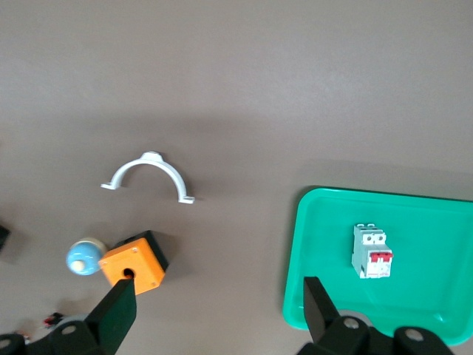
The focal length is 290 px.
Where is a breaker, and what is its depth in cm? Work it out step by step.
Location: (372, 257)
Opposite edges: (372, 224), (372, 277)
Apparent size = 277 - 224 = 53 px
Actual size ~ 8.5 cm
Distance from the camera = focal length * actual size / apparent size = 290 * 8.5 / 53 = 46.5 cm
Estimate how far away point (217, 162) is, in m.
0.47
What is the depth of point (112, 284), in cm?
46.1
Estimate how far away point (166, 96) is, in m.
0.44
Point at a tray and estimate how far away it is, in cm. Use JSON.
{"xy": [426, 293], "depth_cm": 50.6}
